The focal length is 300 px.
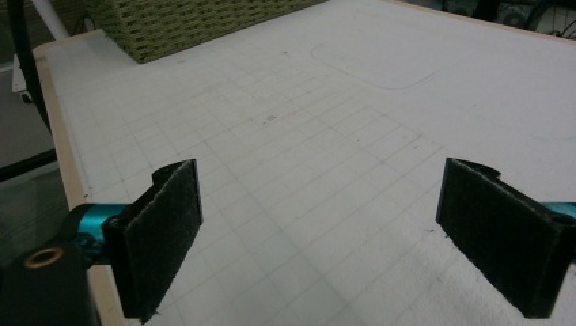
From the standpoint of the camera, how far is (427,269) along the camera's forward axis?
0.162 meters

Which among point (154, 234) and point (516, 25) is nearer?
point (154, 234)

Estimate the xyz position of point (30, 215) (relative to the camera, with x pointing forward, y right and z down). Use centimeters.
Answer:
(31.4, -27.5, 5.5)

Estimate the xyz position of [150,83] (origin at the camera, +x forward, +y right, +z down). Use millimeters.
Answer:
(346, -161, -95)

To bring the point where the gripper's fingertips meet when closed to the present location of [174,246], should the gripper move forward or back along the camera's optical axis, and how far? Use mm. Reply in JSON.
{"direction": "back", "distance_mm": 30}

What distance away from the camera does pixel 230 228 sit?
0.191 m

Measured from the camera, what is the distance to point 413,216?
0.612 feet

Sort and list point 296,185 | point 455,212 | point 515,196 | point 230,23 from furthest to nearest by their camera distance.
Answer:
point 230,23 > point 296,185 > point 455,212 > point 515,196

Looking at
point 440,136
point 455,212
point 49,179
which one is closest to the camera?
point 455,212

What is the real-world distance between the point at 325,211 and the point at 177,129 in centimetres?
16.3

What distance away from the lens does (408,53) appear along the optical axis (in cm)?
34.7

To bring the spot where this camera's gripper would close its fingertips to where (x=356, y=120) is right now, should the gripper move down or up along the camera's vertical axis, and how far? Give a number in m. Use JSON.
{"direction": "up", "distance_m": 0.047}

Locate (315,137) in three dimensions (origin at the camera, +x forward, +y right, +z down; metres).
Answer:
(0.250, 0.024, -0.022)

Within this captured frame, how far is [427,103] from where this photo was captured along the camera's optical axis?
0.272m

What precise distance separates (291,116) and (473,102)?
6.58 inches

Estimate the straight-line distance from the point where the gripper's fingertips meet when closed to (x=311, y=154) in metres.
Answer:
0.125

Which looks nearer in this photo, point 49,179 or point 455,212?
point 455,212

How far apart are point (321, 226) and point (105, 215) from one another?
13.6cm

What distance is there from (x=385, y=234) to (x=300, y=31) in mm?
344

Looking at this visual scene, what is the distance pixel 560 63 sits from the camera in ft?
0.996

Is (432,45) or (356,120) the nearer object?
(356,120)

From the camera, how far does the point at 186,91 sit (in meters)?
0.325

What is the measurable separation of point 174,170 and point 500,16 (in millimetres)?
1513

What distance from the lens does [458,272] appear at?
0.522 feet

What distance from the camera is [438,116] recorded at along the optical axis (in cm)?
25.9

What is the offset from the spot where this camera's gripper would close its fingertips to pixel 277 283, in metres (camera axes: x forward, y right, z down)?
(0.050, -0.014, 0.058)

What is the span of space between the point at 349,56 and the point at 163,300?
1.039 ft
